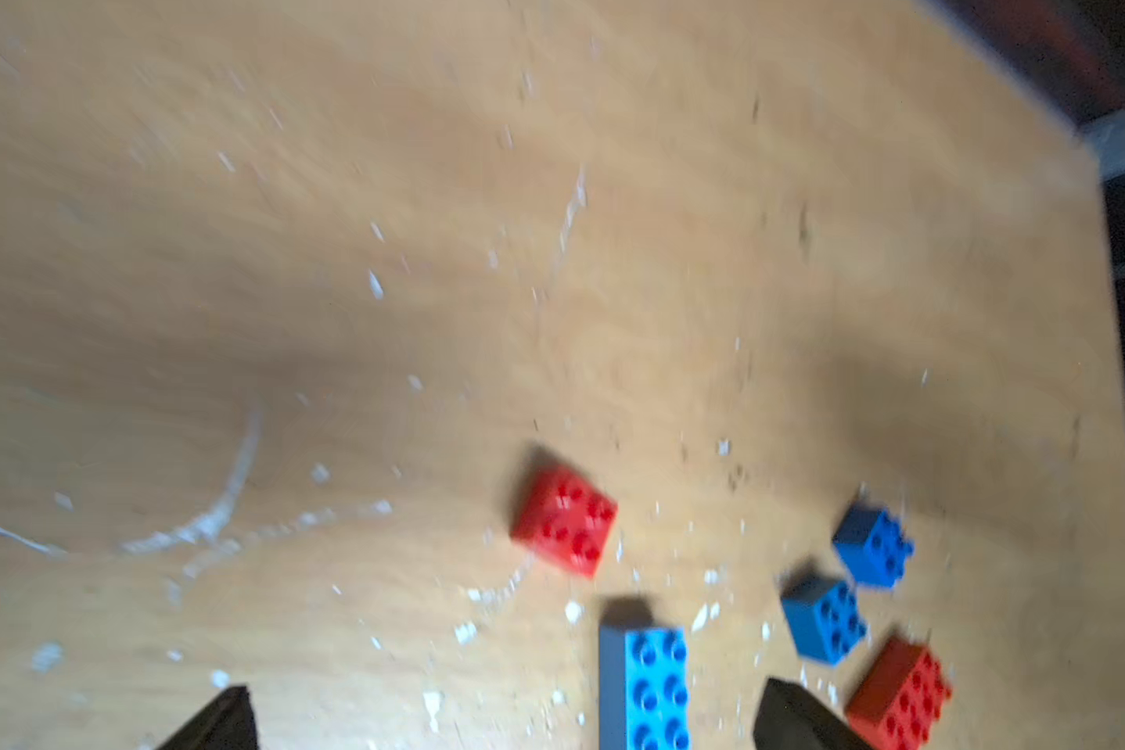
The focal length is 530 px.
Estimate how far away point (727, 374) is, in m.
0.289
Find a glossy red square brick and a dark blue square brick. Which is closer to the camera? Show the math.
Glossy red square brick: pixel (563, 525), depth ≈ 20.9 cm
Dark blue square brick: pixel (819, 606), depth ≈ 27.2 cm
Depths: 20.9 < 27.2
Closer: glossy red square brick
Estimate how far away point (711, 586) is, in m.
0.266
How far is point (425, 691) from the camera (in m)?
0.199
